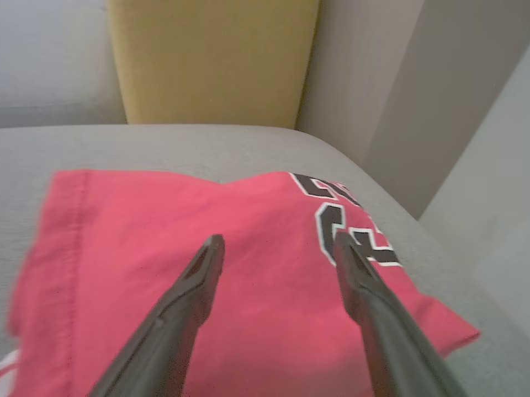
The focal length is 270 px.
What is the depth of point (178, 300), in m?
0.077
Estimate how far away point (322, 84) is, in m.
0.460
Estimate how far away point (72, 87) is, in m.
0.448
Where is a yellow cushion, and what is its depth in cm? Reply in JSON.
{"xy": [212, 54], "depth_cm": 39.3}
